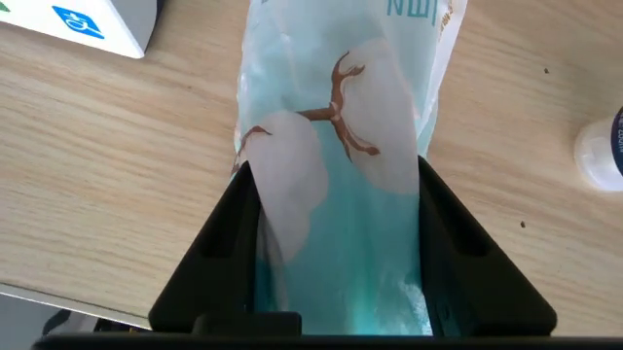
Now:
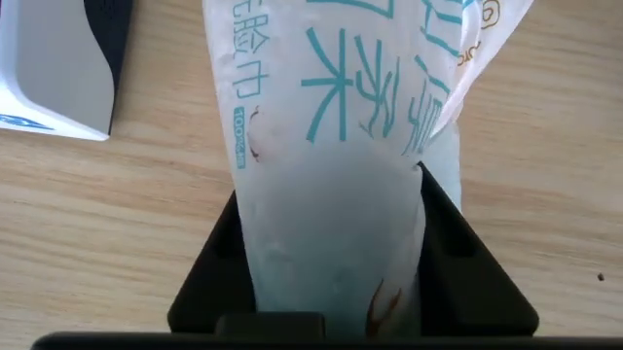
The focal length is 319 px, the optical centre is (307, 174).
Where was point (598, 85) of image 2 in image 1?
[524, 78]
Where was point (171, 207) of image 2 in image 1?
[183, 120]
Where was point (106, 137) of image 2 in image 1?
[142, 56]
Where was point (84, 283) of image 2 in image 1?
[97, 173]
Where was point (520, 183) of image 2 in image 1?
[464, 143]
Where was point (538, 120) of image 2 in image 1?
[480, 97]
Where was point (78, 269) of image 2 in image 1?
[95, 161]
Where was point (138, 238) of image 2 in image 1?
[151, 141]
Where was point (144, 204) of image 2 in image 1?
[161, 115]
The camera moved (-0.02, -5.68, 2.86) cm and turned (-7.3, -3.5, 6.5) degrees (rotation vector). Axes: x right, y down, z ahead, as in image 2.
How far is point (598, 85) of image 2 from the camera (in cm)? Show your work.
Match in image 1: (524, 78)
Lens distortion: small
Without the rotation = (524, 78) rotated by (7.3, 3.5, -6.5) degrees = (551, -2)
Disparity in y = -2 - 85 = -87 px
Pixels from centre = -2 - 174 = -176 px
Depth = (focal length * move down - pixels from centre * move ahead) / disparity = (319 * (-5.68) - (-176) * 2.86) / (-87) = (-1811.92 - (-503.36)) / (-87) = -1308.56 / (-87) = 15.0 cm
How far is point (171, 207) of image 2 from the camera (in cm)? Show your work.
Match in image 1: (183, 120)
Lens distortion: small
Without the rotation = (183, 120) rotated by (7.3, 3.5, -6.5) degrees = (194, 92)
Disparity in y = 92 - 207 = -115 px
Pixels from centre = 92 - 174 = -82 px
Depth = (focal length * move down - pixels from centre * move ahead) / disparity = (319 * (-5.68) - (-82) * 2.86) / (-115) = (-1811.92 - (-234.52)) / (-115) = -1577.4 / (-115) = 13.7 cm
